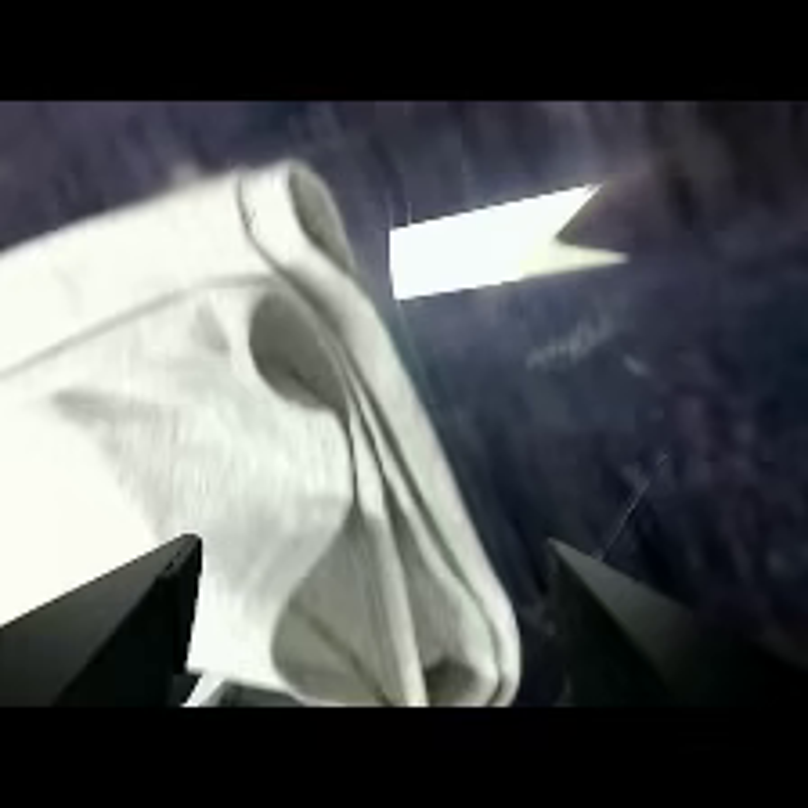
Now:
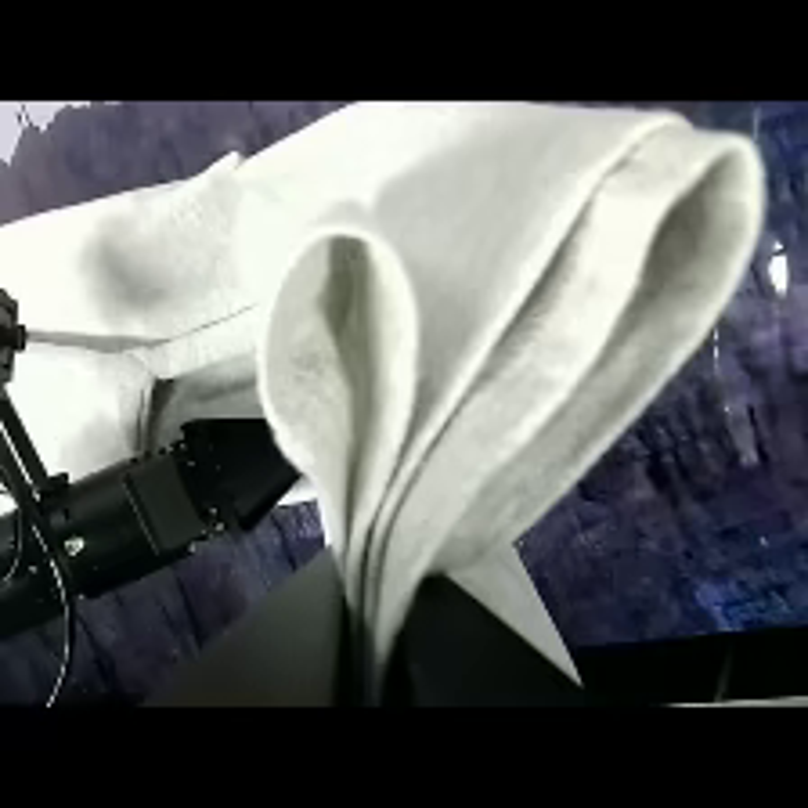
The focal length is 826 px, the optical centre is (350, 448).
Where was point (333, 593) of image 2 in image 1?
on the gripper
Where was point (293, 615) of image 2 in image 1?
on the gripper
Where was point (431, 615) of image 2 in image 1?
on the gripper
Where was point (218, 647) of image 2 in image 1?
on the gripper
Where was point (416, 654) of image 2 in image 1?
on the gripper
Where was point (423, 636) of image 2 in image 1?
on the gripper
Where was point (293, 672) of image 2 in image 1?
on the gripper
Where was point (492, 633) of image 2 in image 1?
on the gripper
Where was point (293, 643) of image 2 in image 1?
on the gripper
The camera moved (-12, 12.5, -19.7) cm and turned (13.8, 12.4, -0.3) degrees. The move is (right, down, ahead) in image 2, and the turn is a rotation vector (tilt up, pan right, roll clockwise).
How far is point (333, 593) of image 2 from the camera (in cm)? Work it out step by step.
Match in image 1: it moves with the camera, so can't triangulate
Depth by eye ≈ 13.2 cm
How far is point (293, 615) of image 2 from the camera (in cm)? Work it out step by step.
Match in image 1: it moves with the camera, so can't triangulate
Depth by eye ≈ 12.3 cm
